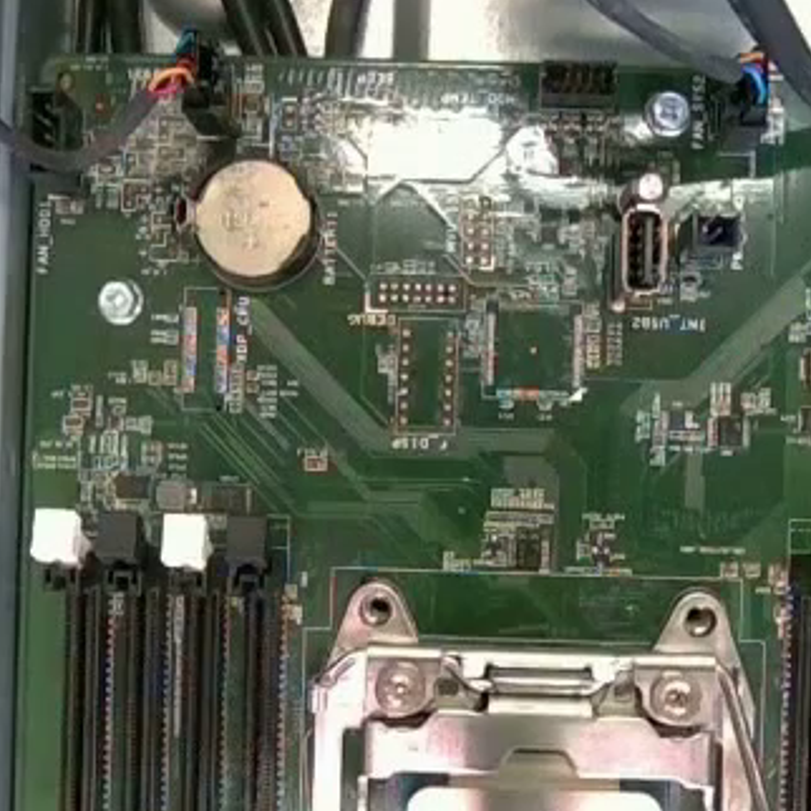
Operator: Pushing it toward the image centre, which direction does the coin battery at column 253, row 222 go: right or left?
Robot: right
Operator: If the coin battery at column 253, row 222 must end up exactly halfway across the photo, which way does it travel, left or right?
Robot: right
